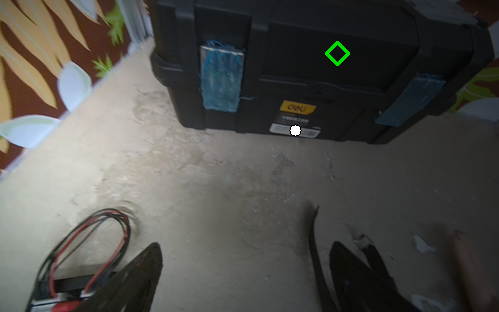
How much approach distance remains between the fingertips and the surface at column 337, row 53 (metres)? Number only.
0.156
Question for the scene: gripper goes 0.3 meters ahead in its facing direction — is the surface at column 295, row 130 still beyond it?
no
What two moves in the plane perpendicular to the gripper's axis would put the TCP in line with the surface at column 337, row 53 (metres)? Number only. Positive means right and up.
[0.099, 0.092]
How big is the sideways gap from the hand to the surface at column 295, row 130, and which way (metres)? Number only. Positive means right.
0.081
